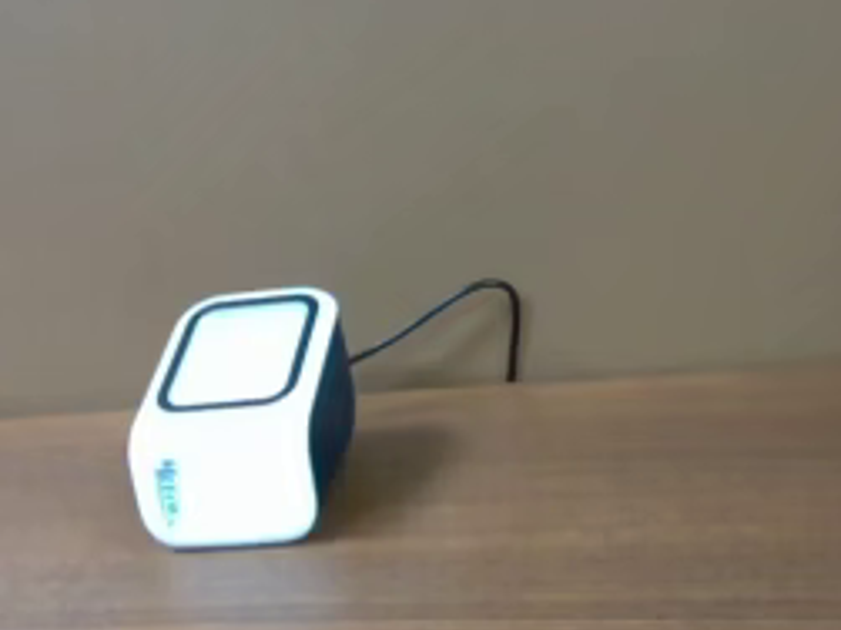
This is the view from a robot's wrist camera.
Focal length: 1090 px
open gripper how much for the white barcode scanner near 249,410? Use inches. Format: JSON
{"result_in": 4.1}
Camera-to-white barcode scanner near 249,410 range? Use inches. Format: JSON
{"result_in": 19.9}
